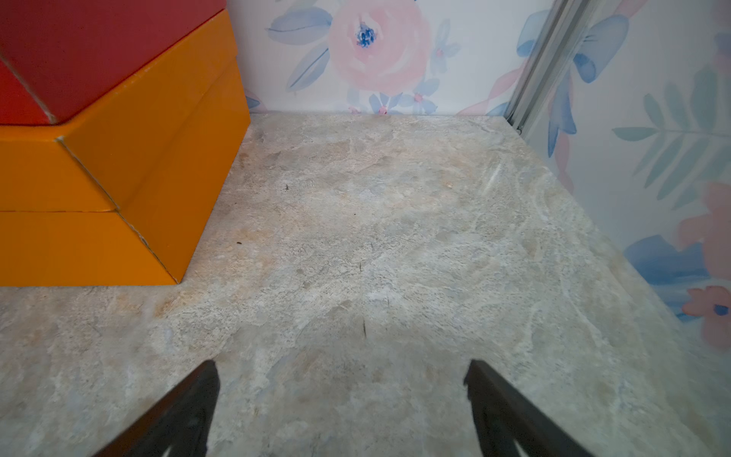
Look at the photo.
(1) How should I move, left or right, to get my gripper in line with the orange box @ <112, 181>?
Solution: left
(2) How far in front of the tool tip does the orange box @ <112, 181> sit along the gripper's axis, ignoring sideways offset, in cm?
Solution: approximately 6.9 cm
